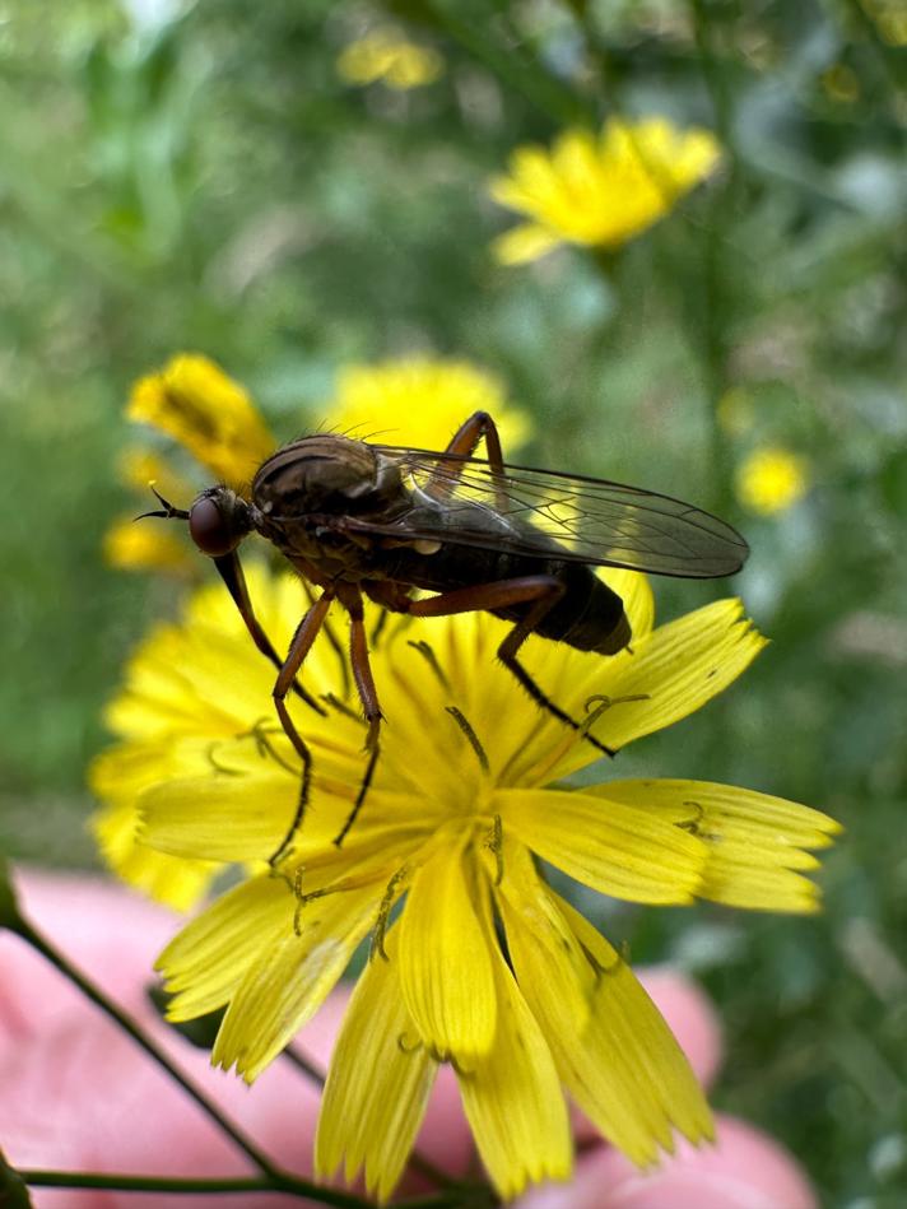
Query: the depth at the fly at (447, 554)? (in metres) Just the number.
Result: 0.048
Query: What's the yellow flower at (447, 869)'s width? (in metres) Just the number.
Result: 0.016
Query: how long is the fly at (447, 554) actually, not in the image
(in metres) Just the number.
Result: 0.015
